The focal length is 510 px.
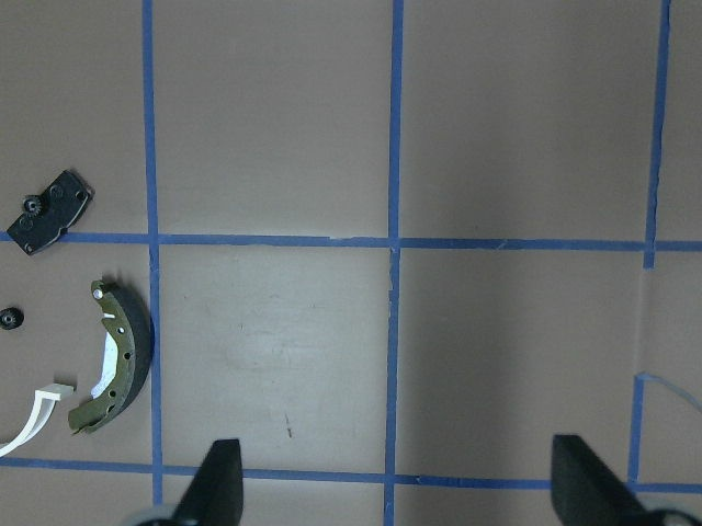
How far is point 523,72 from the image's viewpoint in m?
0.471

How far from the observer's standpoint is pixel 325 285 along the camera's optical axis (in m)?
0.501

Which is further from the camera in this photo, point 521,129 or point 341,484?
point 341,484

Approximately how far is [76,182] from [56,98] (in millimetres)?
85

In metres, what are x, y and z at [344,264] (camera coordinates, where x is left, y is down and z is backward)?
(0.009, 0.000, -0.498)

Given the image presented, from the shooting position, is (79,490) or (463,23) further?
(79,490)

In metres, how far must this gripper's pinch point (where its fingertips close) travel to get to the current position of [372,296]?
0.340

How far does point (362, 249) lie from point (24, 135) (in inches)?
13.86

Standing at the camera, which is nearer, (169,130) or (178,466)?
(169,130)

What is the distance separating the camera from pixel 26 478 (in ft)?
1.761

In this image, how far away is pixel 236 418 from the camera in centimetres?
51.9

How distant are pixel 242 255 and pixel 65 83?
0.240m

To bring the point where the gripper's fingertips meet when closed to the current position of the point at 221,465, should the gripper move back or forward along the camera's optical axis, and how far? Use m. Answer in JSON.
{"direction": "back", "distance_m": 0.032}

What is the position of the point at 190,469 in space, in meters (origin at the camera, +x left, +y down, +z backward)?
(0.170, 0.212, -0.527)

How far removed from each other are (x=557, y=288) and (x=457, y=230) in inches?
4.38

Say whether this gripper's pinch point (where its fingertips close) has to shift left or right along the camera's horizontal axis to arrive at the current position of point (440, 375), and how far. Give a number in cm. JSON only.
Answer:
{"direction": "right", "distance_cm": 7.3}

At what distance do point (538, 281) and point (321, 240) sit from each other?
0.696ft

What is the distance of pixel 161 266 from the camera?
50.7 centimetres

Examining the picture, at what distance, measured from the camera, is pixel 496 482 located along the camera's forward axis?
51.1 centimetres

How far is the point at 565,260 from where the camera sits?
1.597 ft

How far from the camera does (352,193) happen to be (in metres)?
0.491

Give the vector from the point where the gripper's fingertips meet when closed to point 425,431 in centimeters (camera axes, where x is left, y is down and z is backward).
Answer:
(-5.9, 10.9, -35.0)

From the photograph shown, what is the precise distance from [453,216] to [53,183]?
0.390m

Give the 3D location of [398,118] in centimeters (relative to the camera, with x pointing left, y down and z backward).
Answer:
(-4.2, -13.8, -48.1)

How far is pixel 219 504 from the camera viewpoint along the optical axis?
123 millimetres
